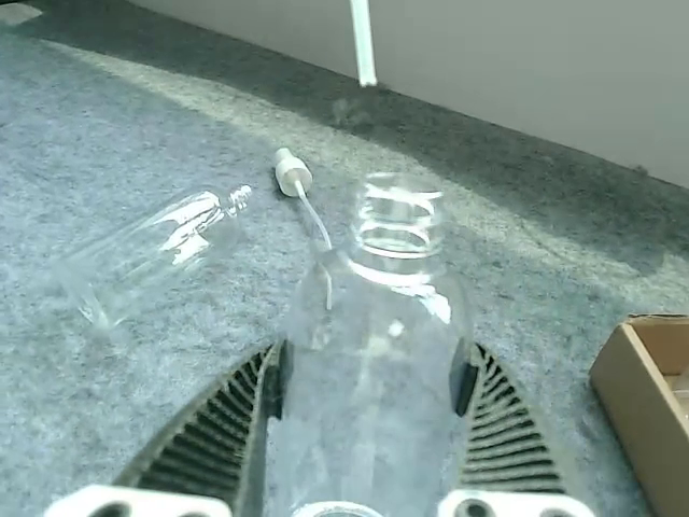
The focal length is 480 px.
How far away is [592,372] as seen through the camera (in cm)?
24.1

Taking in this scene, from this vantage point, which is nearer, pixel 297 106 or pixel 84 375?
pixel 84 375

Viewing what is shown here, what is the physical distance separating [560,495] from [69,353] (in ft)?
0.743

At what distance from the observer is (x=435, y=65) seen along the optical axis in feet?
1.465

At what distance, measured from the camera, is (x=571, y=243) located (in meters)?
0.328

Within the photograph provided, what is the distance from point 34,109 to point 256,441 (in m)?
0.414

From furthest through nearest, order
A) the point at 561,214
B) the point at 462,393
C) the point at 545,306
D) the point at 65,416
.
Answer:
the point at 561,214
the point at 545,306
the point at 65,416
the point at 462,393

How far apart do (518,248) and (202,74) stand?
34.0 cm

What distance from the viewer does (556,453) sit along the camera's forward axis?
87 mm

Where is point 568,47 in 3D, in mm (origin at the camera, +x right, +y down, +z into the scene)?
(167, -166, 383)

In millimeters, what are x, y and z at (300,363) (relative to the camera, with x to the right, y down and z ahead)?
(-14, 25, 117)

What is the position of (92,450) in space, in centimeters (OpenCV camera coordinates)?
(-10.7, 7.8, 19.7)

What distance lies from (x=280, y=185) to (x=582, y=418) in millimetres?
226

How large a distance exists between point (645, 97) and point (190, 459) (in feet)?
1.360

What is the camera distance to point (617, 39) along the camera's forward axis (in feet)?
1.191

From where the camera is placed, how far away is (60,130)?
37.2cm

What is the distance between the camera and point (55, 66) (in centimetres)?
45.2

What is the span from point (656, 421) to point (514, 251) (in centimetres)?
14.1

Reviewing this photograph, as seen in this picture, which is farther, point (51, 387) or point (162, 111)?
point (162, 111)

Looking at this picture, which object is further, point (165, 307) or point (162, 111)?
point (162, 111)

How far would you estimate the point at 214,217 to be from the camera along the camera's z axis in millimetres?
313

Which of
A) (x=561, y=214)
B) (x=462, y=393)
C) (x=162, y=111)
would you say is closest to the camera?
(x=462, y=393)

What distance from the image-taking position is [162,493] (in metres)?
0.076
